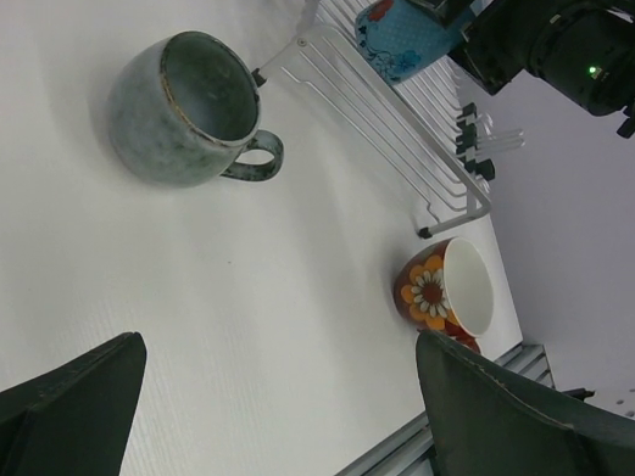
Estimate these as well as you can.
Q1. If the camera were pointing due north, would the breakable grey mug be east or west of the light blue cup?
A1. West.

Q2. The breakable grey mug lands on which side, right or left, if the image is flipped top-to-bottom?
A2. Left.

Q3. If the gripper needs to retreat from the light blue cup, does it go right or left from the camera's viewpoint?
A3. Left.

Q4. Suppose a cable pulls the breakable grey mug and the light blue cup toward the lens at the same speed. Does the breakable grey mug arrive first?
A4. Yes.

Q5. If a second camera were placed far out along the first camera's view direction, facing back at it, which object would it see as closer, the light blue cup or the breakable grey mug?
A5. The light blue cup.

